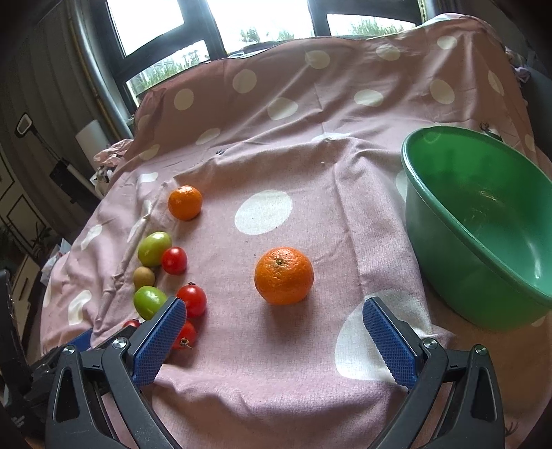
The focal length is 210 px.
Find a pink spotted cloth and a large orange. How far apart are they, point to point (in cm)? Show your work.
Pink spotted cloth: at (288, 137), depth ≈ 34.4 cm
Large orange: at (284, 275), depth ≈ 13.8 cm
Gap in the image plane ≈ 19.9 cm
Depth gap = 34.4 - 13.8 = 20.6 cm
Total distance = sqrt(gap in the image plane^2 + depth gap^2) = sqrt(19.9^2 + 20.6^2) = 28.6 cm
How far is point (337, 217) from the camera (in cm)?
19.2
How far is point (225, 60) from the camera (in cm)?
41.7
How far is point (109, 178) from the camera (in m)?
0.51
